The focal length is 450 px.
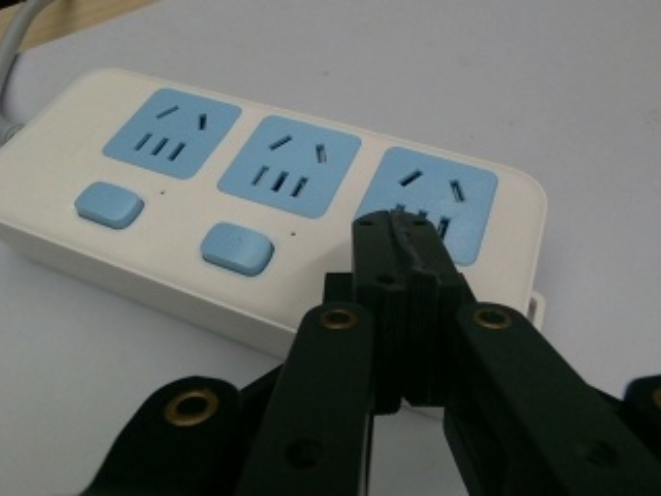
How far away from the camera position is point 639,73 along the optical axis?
0.616 ft

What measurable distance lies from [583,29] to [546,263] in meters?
0.137

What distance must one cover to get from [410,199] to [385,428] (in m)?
0.063

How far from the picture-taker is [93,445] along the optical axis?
0.410ft

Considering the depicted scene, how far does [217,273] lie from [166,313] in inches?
1.41

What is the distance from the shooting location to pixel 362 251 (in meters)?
0.089

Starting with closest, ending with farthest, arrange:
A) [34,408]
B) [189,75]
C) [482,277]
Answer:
[482,277], [34,408], [189,75]

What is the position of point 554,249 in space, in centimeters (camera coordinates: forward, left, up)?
(14.5, -7.5, 0.0)

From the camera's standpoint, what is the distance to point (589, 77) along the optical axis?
0.619ft

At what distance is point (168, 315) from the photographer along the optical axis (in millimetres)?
144

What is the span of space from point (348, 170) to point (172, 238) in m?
0.053

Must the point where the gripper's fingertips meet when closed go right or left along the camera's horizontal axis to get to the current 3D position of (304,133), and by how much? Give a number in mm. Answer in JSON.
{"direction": "left", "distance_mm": 25}

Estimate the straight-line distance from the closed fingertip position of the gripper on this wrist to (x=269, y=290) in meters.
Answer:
0.032

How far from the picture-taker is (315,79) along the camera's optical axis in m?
0.201

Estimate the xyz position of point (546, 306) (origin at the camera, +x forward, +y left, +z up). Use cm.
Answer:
(13.5, -6.7, -1.8)

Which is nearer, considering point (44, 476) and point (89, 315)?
point (44, 476)

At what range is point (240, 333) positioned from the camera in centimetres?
12.7

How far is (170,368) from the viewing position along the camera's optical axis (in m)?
0.135

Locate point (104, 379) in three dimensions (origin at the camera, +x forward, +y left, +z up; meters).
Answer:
(0.135, 0.066, -0.038)

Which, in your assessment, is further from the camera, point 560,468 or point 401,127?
point 401,127

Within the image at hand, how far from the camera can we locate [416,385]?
0.081 meters

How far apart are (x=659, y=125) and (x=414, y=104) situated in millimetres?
99

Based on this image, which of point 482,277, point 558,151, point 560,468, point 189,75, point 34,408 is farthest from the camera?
point 189,75

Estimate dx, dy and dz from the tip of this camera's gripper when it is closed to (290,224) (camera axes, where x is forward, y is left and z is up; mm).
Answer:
(11, 27, 14)

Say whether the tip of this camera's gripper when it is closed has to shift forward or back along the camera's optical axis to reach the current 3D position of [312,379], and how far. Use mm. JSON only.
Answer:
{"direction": "back", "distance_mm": 52}

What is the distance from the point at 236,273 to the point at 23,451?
0.252 feet

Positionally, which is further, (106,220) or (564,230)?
(564,230)
